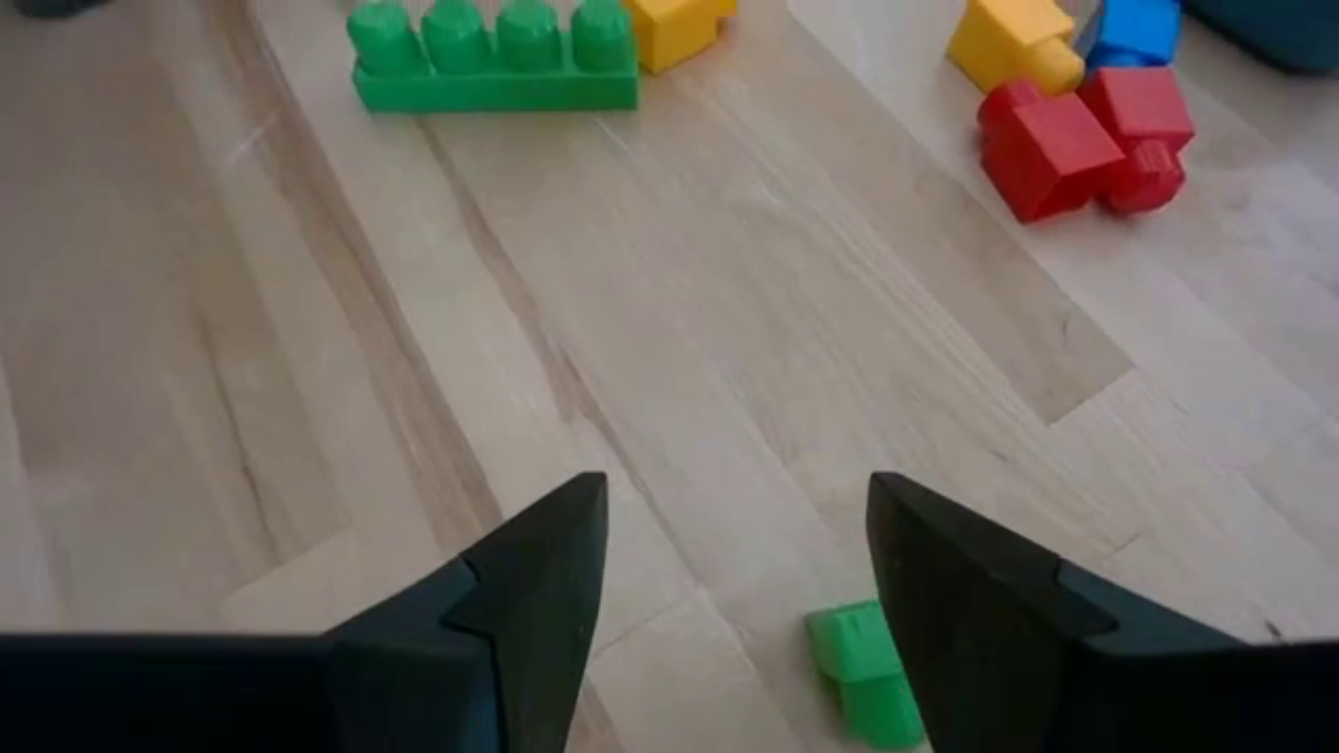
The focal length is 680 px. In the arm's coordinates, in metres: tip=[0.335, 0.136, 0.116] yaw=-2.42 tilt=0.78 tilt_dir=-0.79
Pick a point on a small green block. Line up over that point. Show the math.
Small green block: at (863, 670)
Going straight down, the gripper lands at: (728, 591)
Offset right in the image ≈ 0.037 m
Offset up in the image ≈ -0.025 m
Image right, in the arm's axes = (cos(yaw), sin(yaw)) = (cos(-2.42), sin(-2.42)) = (-0.751, -0.661)
Image up, in the arm's axes = (-sin(yaw), cos(yaw)) = (0.661, -0.751)
Move = offset right · image right + offset up · image up = 0.037 · (-0.751, -0.661) + (-0.025) · (0.661, -0.751) = (-0.044, -0.006) m
Target = tip + move = (0.335, 0.136) + (-0.044, -0.006) = (0.291, 0.130) m
Distance to move = √((-0.044)² + (-0.006)²) = 0.044 m
Lined up before the move (within 0.02 m)? 0.044 ≥ 0.02, so no
